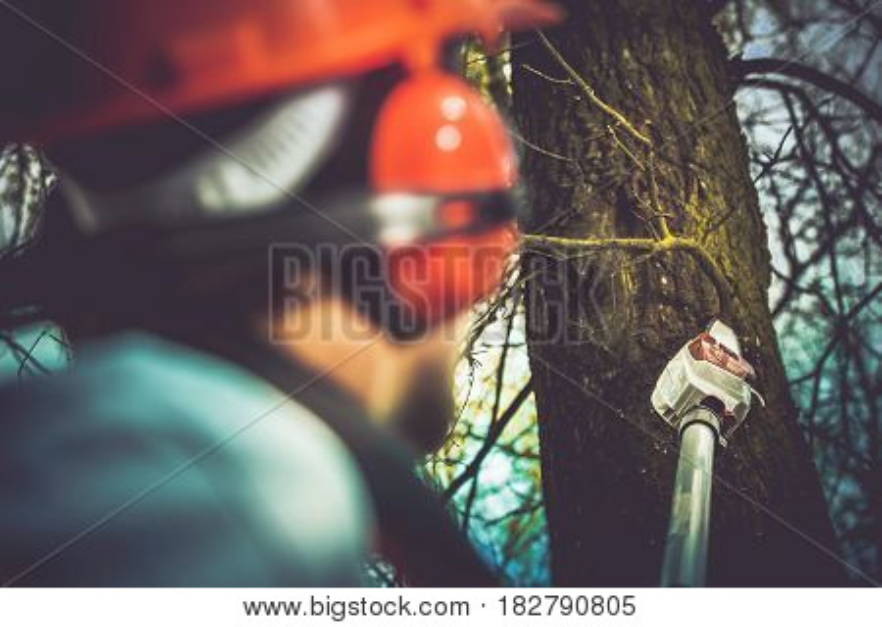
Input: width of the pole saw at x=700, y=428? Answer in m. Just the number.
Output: 0.12
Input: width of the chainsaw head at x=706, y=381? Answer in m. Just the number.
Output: 0.14
